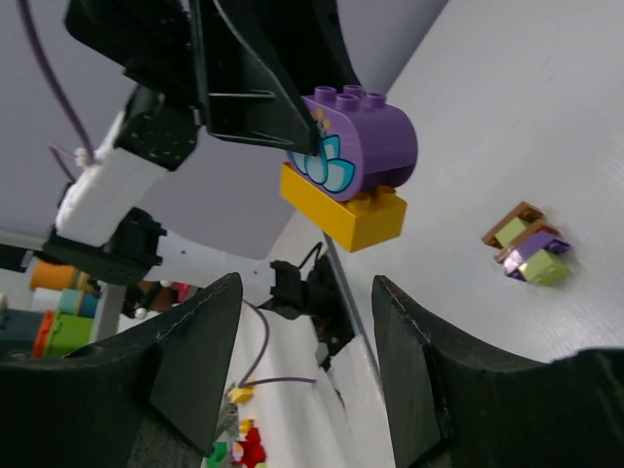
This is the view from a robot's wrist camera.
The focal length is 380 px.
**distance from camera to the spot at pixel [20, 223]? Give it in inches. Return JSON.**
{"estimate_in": 30.6}

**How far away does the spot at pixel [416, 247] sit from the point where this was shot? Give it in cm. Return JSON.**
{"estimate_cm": 57.5}

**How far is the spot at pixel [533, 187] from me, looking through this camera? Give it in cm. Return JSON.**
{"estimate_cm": 43.5}

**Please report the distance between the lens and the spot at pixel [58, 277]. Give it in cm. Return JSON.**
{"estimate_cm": 246.0}

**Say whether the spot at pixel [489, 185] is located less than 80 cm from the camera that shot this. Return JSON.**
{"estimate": true}

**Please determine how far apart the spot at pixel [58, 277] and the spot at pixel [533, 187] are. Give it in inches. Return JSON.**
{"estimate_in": 111.0}

